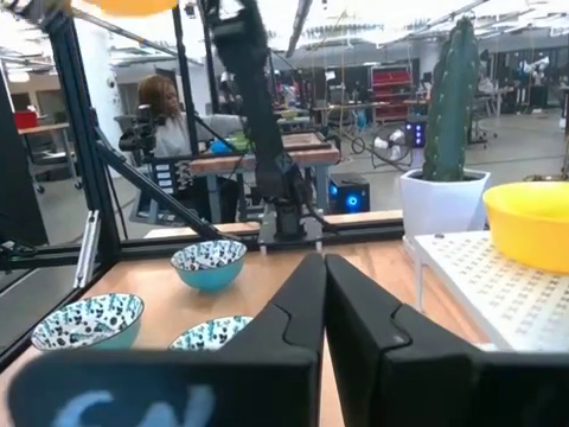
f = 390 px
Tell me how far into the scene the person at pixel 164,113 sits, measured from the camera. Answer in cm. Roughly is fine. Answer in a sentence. The person at pixel 164,113 is at a depth of 252 cm.
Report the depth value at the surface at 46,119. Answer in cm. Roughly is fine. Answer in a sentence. The surface at 46,119 is at a depth of 437 cm.
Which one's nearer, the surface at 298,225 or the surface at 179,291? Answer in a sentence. In the depth comparison of the surface at 298,225 and the surface at 179,291, the closer one is the surface at 179,291.
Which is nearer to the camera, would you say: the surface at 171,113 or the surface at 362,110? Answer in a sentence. Comparing the surface at 171,113 and the surface at 362,110, the smaller distance from the camera belongs to the surface at 171,113.
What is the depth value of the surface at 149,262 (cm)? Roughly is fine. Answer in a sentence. The camera sees the surface at 149,262 at a depth of 82 cm.
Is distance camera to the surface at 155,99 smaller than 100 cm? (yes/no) No
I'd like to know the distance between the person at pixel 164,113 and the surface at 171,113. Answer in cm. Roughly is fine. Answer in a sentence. As the crow flies, the person at pixel 164,113 to the surface at 171,113 is 4 cm.
